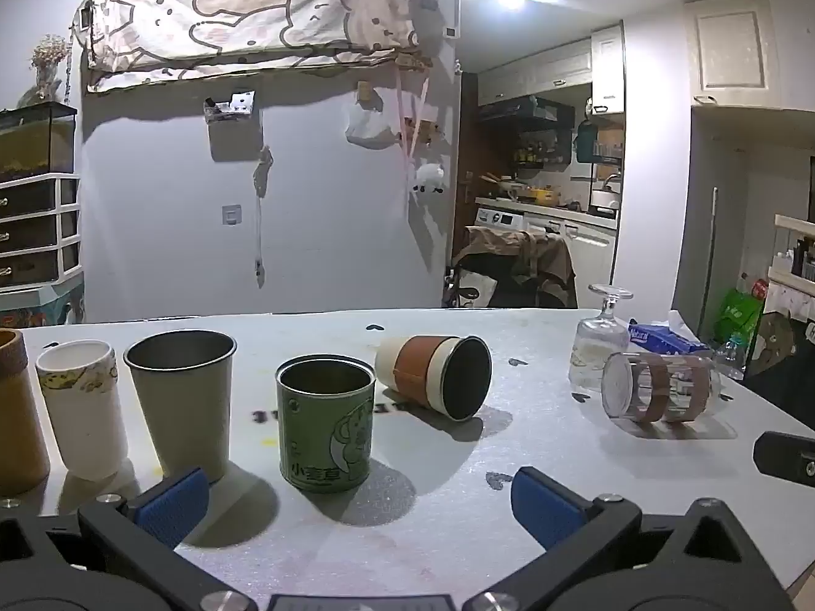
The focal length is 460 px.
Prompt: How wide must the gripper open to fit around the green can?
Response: I'd estimate 0.066 m.

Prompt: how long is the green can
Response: Around 0.107 m long.

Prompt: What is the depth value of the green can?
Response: Its depth is about 0.320 m.

